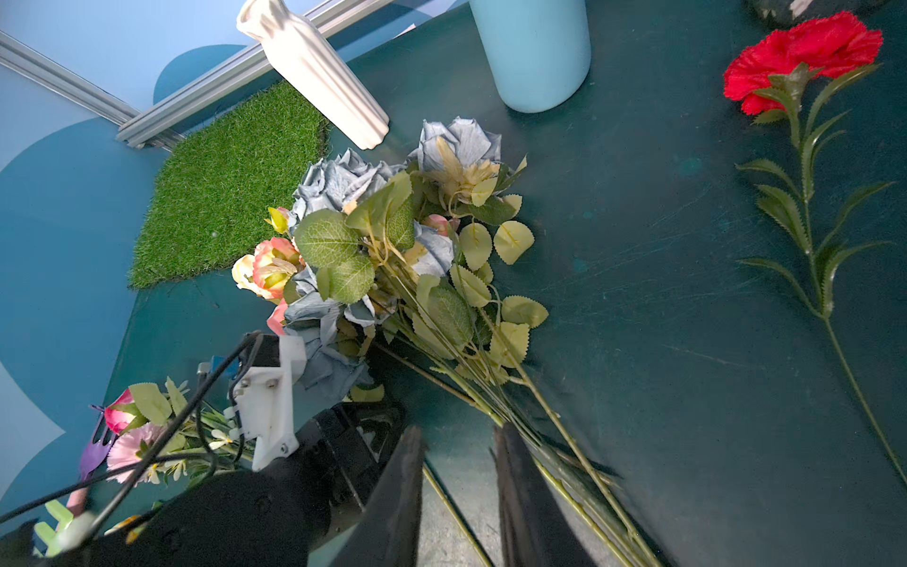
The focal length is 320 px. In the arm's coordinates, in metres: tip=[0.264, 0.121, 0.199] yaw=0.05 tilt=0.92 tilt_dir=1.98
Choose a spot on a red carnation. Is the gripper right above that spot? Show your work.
Red carnation: pixel (805, 59)
Going straight down, the gripper lands at: (552, 422)
Offset right in the image ≈ 0.196 m
Offset up in the image ≈ 0.214 m
Image right, in the arm's axes = (cos(yaw), sin(yaw)) = (cos(0.05), sin(0.05)) = (0.999, 0.050)
Image up, in the arm's axes = (-sin(yaw), cos(yaw)) = (-0.050, 0.999)
Move = offset right × image right + offset up × image up = 0.196 × (0.999, 0.050) + 0.214 × (-0.050, 0.999) = (0.185, 0.224) m
Target = tip + move = (0.264, 0.121) + (0.185, 0.224) = (0.449, 0.345) m
Distance to move = √(0.185² + 0.224²) = 0.291 m
Lined up (within 0.02 m)? 0.291 ≥ 0.02, so no
